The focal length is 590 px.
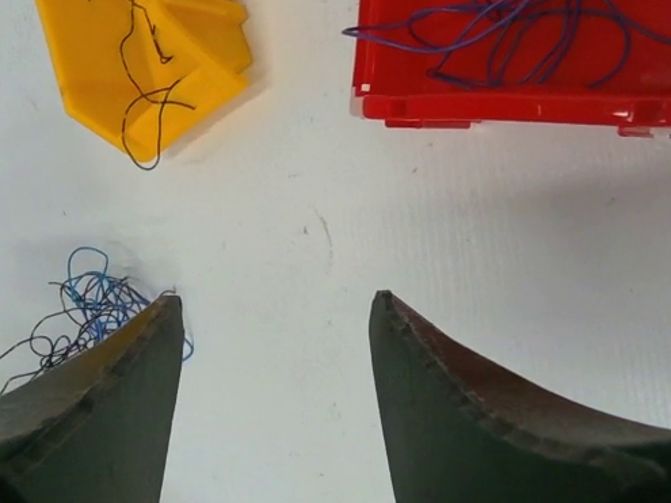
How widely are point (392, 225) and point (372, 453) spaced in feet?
0.471

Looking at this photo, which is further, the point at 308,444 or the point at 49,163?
the point at 49,163

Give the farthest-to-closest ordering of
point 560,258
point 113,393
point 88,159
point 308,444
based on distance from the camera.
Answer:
point 88,159, point 308,444, point 560,258, point 113,393

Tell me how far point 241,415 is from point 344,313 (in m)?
0.133

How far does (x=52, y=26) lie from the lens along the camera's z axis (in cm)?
38.7

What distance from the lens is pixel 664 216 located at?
26.1cm

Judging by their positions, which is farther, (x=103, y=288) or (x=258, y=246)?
(x=103, y=288)

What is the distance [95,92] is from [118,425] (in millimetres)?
367

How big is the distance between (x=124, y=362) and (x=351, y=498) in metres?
0.326

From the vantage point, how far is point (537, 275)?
295mm

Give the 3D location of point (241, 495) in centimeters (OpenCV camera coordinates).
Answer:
(-7.3, 18.7, 44.9)

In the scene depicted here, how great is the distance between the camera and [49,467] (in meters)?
0.062

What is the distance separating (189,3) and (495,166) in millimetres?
198

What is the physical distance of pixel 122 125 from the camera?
1.328 ft

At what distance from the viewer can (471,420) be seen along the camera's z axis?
0.076 metres

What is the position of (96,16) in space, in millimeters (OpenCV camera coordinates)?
(-179, -176, 417)

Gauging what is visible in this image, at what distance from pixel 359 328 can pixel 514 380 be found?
0.896 feet

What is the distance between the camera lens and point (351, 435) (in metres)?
0.377

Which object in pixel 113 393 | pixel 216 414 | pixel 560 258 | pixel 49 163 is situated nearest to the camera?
pixel 113 393

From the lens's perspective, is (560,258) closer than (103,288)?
Yes

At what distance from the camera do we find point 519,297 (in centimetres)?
30.2

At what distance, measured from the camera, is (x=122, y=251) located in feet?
1.648

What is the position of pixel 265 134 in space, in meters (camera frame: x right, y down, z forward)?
(-0.048, -0.078, 0.387)
